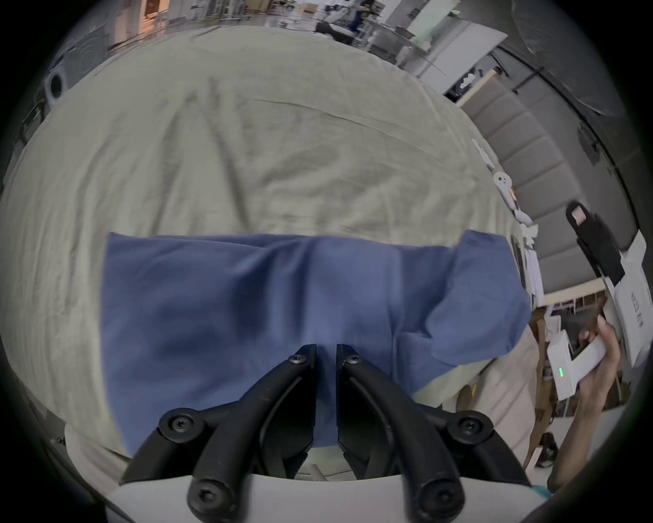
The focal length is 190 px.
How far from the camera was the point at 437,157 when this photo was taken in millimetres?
291

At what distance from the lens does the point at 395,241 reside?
18.2 cm

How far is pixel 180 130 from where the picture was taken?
0.126 m

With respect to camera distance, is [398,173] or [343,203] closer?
[343,203]

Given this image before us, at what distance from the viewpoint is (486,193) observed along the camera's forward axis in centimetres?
36.4

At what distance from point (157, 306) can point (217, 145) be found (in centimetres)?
14.3

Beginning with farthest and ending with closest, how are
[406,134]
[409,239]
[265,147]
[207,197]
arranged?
1. [406,134]
2. [409,239]
3. [265,147]
4. [207,197]

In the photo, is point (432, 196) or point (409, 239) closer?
point (409, 239)

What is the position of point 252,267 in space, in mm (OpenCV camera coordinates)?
(-48, 3, 119)

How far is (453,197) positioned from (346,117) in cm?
21.2

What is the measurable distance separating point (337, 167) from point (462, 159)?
398 mm

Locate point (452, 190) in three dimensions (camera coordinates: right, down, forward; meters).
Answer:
(0.215, -0.123, 0.273)

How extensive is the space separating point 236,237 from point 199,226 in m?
0.031

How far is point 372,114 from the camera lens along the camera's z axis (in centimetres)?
24.8

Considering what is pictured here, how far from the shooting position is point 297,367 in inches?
3.11

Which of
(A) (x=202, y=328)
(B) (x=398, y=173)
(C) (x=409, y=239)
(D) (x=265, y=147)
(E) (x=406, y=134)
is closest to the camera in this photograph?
(A) (x=202, y=328)

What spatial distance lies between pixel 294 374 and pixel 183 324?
7.8 centimetres

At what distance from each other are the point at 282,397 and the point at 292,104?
0.926 feet

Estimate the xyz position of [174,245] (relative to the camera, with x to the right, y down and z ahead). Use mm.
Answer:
(-103, -11, 105)

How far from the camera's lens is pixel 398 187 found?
0.208 m

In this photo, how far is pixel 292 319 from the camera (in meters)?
0.120

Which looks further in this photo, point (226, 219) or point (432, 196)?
point (432, 196)

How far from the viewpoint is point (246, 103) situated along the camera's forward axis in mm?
163
